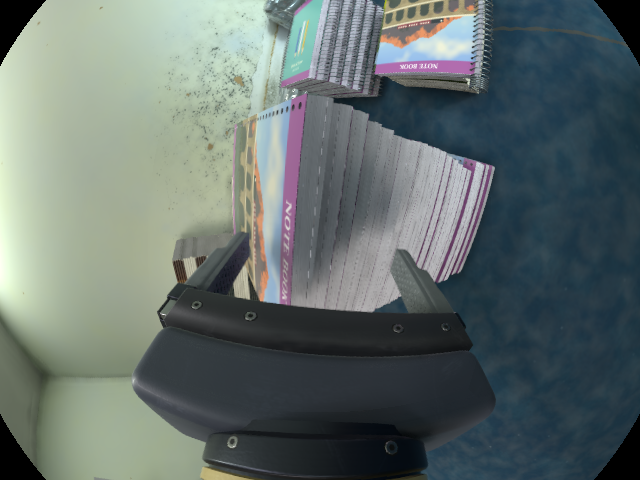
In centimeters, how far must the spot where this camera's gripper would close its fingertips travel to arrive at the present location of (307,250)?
2.4

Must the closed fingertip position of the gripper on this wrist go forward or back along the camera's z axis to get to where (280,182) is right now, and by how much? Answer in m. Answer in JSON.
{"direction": "back", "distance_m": 0.021}

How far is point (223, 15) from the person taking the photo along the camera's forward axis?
514 mm

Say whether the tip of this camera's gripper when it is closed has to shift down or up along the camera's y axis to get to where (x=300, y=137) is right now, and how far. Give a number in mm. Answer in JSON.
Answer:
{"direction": "up", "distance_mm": 64}

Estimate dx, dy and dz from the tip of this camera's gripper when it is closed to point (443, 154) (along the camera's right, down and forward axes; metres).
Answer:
(0.142, -0.109, 0.051)

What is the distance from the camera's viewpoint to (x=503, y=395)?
0.253 m

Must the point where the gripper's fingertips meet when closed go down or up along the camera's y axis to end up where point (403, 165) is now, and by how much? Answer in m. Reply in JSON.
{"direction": "up", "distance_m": 0.076}

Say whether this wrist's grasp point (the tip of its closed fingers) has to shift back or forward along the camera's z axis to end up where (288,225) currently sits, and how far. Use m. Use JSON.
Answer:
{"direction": "back", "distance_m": 0.026}

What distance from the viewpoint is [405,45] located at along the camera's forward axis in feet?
0.833

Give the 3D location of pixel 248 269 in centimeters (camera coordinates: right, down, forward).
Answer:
(-10.1, 4.2, 29.6)

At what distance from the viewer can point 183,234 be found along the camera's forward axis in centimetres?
93.1

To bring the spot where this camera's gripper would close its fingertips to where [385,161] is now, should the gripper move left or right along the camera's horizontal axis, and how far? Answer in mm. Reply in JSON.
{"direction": "right", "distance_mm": 50}

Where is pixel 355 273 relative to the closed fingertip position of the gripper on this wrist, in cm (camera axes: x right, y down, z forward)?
(3.1, 2.2, 3.6)

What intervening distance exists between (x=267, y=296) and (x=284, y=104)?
0.175 m

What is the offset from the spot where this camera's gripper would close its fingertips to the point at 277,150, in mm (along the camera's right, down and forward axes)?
(-31, -71, -22)

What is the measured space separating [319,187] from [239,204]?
8.53 inches

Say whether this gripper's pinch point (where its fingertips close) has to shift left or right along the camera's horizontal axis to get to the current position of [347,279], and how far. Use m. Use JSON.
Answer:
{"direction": "right", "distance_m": 0.023}

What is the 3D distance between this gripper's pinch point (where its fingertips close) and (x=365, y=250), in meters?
0.049

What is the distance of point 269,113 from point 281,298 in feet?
0.493

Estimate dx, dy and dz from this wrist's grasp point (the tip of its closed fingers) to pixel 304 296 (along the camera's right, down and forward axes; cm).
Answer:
(-1.3, 3.3, -0.5)
